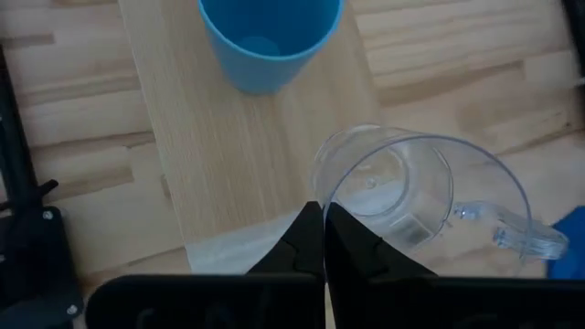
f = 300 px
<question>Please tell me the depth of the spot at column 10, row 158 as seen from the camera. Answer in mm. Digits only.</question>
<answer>326</answer>
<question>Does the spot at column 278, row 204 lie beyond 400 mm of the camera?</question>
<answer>no</answer>
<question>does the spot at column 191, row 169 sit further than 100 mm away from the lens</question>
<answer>yes</answer>
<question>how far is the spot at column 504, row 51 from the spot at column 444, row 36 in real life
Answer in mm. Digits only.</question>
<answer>112</answer>
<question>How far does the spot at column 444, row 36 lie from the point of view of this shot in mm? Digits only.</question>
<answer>458</answer>
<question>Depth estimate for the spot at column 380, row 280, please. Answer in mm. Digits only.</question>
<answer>55</answer>
